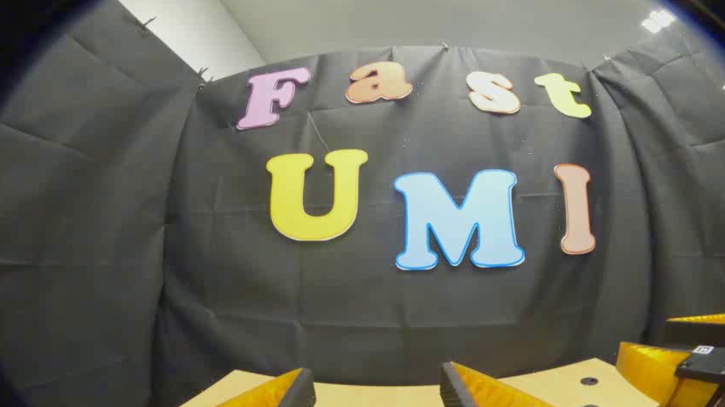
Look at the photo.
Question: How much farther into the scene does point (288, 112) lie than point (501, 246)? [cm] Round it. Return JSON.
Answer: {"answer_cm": 20}

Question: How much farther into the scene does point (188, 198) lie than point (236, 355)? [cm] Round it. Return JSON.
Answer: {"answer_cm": 13}

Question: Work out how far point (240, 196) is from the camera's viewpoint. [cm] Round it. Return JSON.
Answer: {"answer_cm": 75}

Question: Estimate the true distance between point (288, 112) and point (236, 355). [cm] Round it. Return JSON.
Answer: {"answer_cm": 85}

